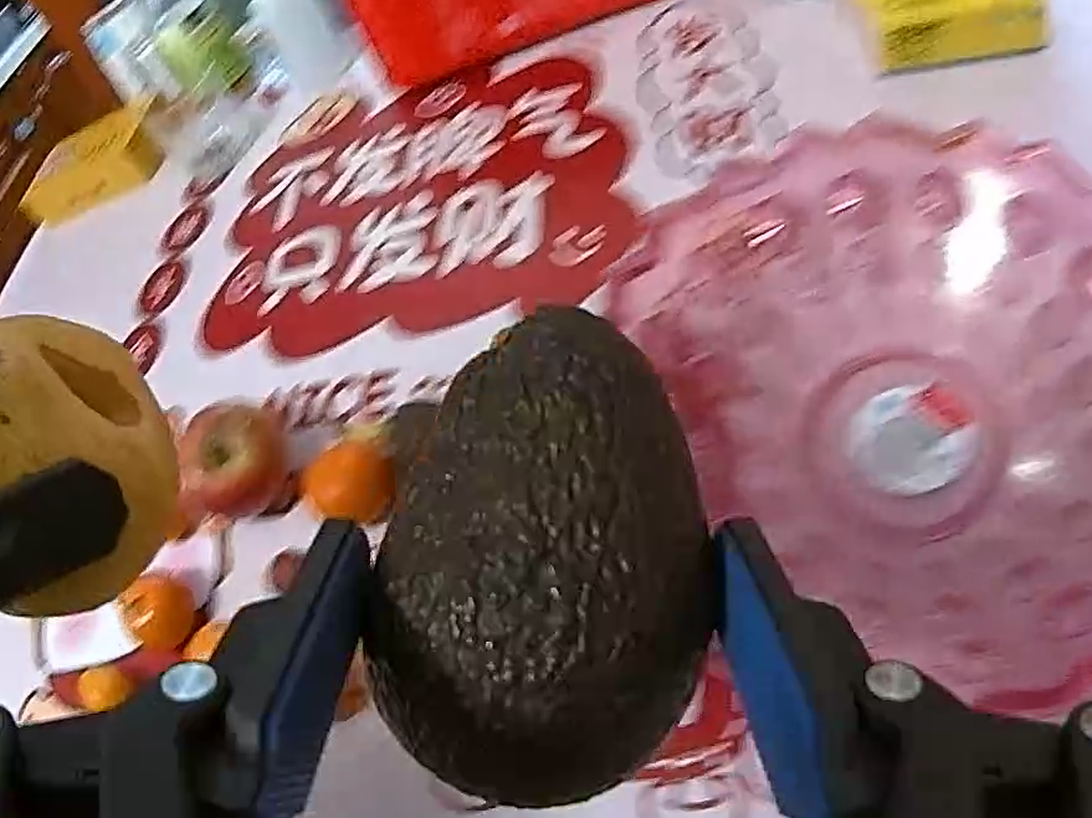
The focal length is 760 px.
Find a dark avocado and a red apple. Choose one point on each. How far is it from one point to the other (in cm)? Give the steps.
Dark avocado: at (546, 603), depth ≈ 9.7 cm
Red apple: at (235, 446), depth ≈ 36.5 cm
Offset across the image ≈ 15.7 cm
Depth offset = 36.5 − 9.7 = 26.8 cm
Distance = √(offset across the image² + depth offset²) = √(15.7² + 26.8²) = 31.1 cm
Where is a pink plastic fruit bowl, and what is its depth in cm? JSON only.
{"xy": [932, 356], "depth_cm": 31.9}
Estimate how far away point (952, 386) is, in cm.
30.6
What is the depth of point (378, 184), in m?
0.54
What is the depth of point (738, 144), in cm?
44.7
